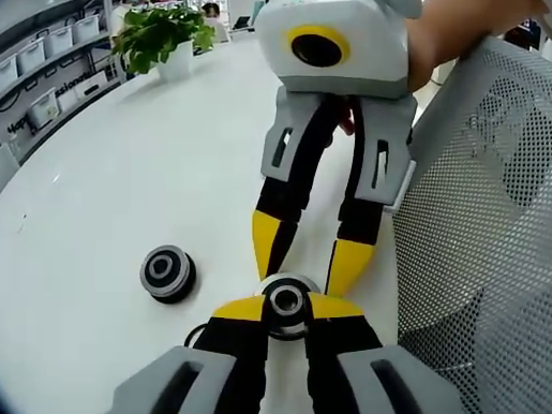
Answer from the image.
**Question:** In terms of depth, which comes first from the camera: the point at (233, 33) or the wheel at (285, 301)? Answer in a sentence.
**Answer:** Of the point at (233, 33) and the wheel at (285, 301), the lower depth value goes to the wheel at (285, 301).

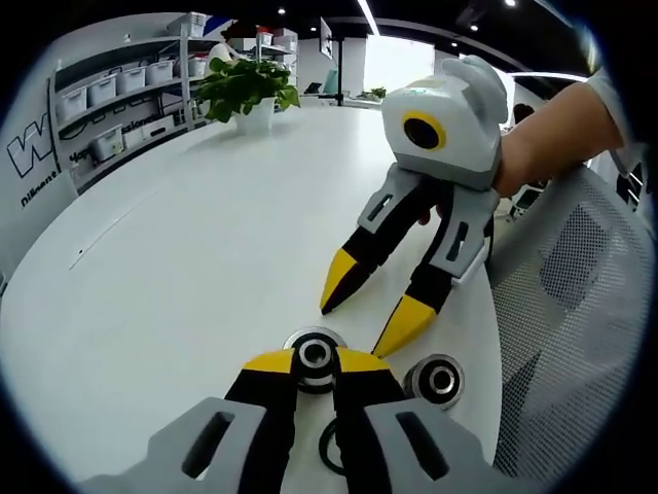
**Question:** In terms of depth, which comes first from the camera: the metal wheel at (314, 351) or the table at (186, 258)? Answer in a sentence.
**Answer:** Of the metal wheel at (314, 351) and the table at (186, 258), the lower depth value goes to the metal wheel.

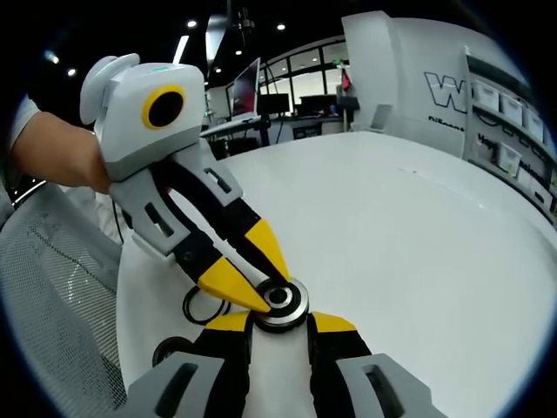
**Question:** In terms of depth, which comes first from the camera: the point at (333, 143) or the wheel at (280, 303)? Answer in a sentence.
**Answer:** Of the point at (333, 143) and the wheel at (280, 303), the lower depth value goes to the wheel at (280, 303).

